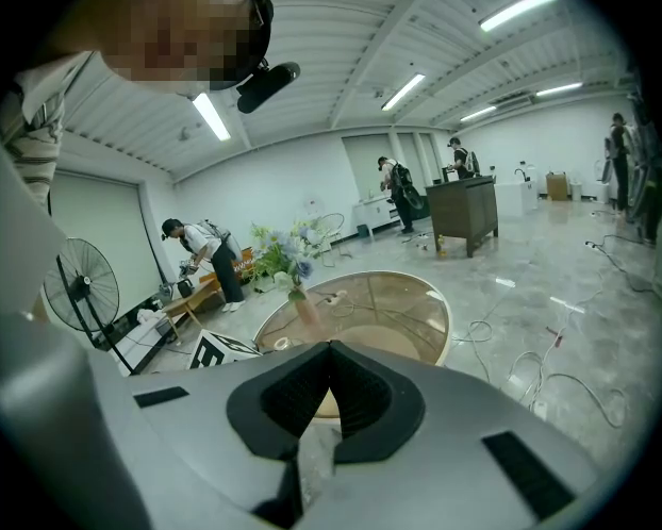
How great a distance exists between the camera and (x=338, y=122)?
301.9cm

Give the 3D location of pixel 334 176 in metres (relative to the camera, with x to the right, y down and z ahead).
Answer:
(0.090, -2.060, 3.452)

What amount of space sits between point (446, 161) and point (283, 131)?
4977 millimetres

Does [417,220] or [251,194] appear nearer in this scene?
[251,194]

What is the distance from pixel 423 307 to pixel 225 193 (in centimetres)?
390.2

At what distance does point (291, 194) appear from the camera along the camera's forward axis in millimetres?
3282

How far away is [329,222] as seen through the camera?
363.0 cm

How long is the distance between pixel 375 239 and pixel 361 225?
29.23 inches

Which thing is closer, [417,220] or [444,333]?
[444,333]

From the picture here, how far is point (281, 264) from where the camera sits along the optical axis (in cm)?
34.1

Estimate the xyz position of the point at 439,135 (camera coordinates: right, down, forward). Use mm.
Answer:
(3541, -4211, 3825)

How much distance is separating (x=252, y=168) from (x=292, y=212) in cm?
130.4

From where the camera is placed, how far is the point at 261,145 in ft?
8.969

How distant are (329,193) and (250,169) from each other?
1817 millimetres

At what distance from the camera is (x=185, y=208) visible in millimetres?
2700

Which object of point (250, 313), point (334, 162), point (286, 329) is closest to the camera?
point (286, 329)

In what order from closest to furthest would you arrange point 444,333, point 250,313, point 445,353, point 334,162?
point 445,353 < point 444,333 < point 250,313 < point 334,162

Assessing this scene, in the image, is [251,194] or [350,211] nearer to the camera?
[251,194]

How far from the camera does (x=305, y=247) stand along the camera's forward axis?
379mm

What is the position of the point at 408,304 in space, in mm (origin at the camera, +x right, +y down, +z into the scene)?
(282, 146, 550)

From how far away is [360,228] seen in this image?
3.619 m

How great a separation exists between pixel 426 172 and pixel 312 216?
149.70 inches

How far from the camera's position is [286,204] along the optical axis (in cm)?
330.7
